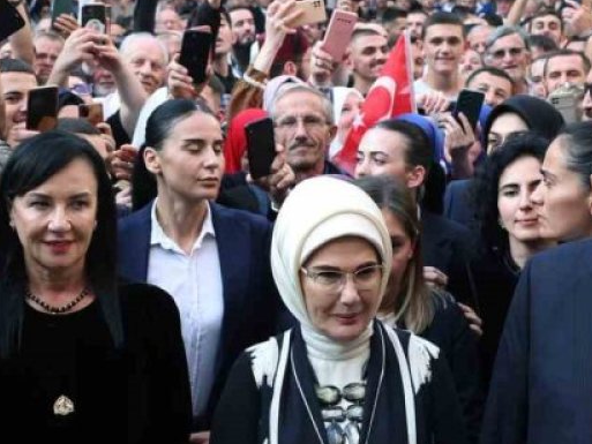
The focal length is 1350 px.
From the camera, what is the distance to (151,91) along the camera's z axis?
232 inches

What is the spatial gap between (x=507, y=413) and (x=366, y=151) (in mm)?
1489

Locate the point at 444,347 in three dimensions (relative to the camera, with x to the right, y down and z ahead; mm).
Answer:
(345, 294, 3254)

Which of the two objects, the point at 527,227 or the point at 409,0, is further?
the point at 409,0

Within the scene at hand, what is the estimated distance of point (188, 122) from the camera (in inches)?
144

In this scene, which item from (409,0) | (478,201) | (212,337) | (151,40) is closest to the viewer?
(212,337)

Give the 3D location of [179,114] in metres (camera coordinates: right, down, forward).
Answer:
(-0.32, -0.29, 3.70)

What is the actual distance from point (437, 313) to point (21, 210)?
1038 millimetres

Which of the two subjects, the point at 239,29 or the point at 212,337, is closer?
the point at 212,337

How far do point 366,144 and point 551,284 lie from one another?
1.44 m

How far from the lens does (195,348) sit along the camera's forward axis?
3413 millimetres

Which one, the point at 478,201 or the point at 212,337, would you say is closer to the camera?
the point at 212,337

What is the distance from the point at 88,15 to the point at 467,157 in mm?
1838

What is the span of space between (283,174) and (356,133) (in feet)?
4.07

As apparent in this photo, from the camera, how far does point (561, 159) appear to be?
11.6 feet

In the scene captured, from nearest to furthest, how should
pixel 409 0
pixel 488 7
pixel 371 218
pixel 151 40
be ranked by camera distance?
pixel 371 218
pixel 151 40
pixel 488 7
pixel 409 0

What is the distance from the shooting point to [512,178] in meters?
3.79

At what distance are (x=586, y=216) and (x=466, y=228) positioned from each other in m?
0.55

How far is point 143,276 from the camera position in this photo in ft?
11.5

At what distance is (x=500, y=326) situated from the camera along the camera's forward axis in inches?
150

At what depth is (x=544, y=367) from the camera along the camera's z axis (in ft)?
8.94

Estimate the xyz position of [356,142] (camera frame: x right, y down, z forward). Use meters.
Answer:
(0.25, -0.33, 5.69)

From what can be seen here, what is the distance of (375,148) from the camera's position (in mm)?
4098
